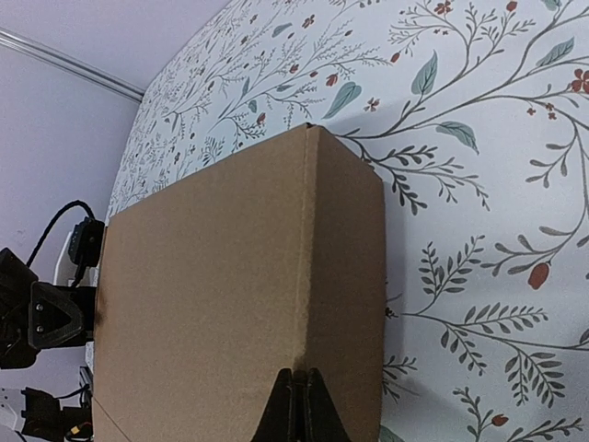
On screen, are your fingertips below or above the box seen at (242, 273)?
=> below
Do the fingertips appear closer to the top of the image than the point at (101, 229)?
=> no
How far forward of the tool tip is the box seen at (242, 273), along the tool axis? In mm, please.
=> 41 mm
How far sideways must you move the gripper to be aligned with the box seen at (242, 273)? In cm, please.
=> left: 2.2 cm
